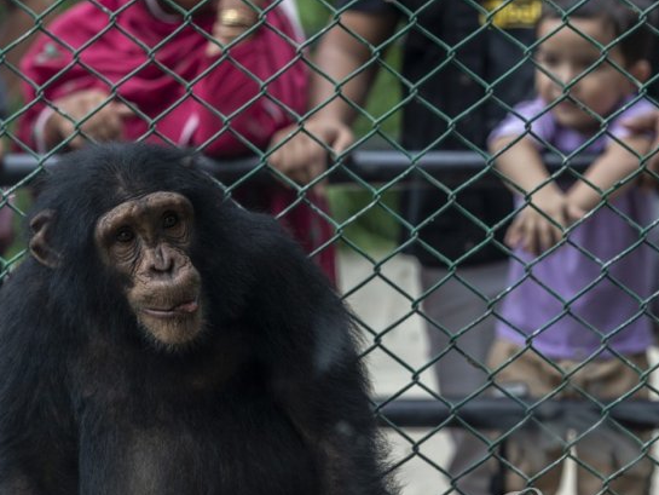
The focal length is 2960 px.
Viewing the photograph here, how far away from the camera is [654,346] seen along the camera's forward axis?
854cm

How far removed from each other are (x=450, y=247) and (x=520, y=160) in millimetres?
958

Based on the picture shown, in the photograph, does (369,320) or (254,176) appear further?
(369,320)

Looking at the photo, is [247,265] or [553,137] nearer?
[247,265]

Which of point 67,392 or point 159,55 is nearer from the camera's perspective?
point 67,392

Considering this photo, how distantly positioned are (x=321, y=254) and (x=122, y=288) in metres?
1.60

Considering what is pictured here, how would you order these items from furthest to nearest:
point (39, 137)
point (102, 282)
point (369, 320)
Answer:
point (369, 320) → point (39, 137) → point (102, 282)

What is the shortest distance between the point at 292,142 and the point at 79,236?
44.4 inches

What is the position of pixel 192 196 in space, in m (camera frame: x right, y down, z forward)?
(-0.29, -0.11, 6.21)

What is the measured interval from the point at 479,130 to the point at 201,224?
2.13 m

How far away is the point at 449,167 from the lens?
23.9ft

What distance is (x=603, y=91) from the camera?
7834 millimetres

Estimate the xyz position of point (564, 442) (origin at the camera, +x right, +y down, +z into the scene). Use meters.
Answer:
(0.53, 0.44, 6.68)

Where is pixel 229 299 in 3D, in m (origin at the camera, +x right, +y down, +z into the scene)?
(-0.21, 0.11, 6.26)

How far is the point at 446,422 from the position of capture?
6.93 m

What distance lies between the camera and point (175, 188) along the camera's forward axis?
614cm

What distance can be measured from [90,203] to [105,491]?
65 centimetres

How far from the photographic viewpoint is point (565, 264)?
7.82 meters

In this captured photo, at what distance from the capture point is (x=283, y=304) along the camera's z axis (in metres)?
6.34

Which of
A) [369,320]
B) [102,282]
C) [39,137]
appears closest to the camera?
[102,282]

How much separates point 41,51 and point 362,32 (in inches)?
35.8

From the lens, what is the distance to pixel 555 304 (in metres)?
7.85

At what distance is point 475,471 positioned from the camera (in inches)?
311
